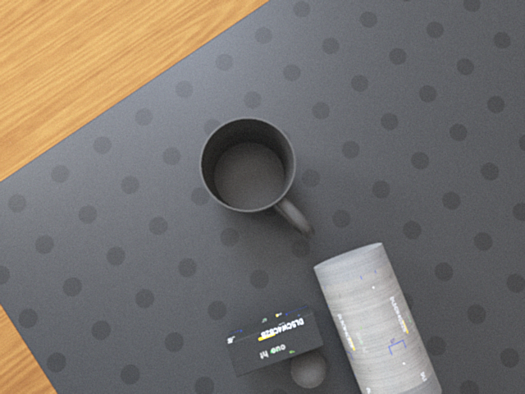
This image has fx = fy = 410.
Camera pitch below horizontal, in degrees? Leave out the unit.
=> 83
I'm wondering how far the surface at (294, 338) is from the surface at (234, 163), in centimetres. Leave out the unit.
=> 16
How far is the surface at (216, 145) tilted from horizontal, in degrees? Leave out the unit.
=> 86
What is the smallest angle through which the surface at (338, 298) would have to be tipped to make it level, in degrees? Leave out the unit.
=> 50
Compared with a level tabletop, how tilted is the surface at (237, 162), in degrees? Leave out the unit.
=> 0
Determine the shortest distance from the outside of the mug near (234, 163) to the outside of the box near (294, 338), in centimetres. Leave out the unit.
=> 6
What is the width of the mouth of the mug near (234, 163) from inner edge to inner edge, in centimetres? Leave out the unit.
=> 7
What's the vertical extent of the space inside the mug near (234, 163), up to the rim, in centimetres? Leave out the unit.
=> 6
